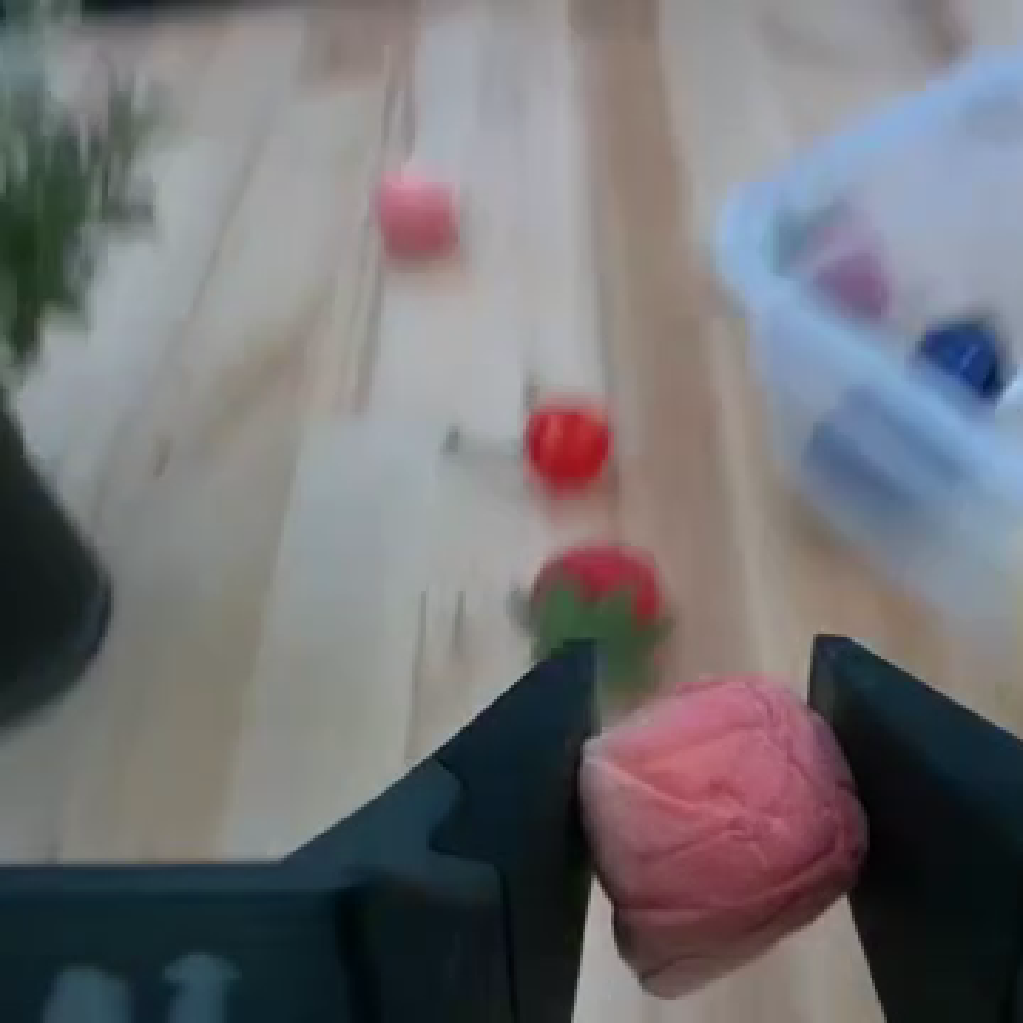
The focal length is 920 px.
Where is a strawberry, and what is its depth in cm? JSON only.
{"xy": [598, 598], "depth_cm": 20.8}
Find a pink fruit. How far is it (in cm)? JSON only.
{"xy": [726, 825], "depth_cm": 8.3}
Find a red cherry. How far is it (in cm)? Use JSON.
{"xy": [566, 424], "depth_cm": 25.6}
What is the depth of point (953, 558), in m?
0.196
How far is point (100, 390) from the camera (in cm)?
31.3
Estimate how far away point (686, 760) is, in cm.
8.7
